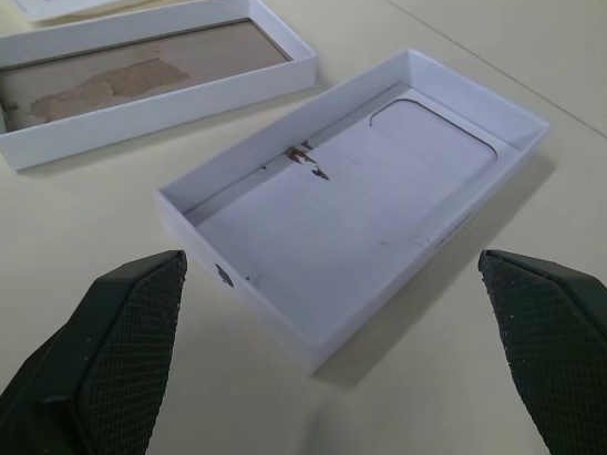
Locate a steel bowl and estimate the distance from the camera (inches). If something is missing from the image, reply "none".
none
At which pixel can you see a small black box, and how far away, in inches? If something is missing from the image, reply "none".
none
Find any lid and give the pixel. If something is missing from the image, reply "none".
[357, 203]
depth check: pixel [337, 441] vs pixel [243, 19], which is farther
Answer in a sentence.
Pixel [243, 19] is the farther one.
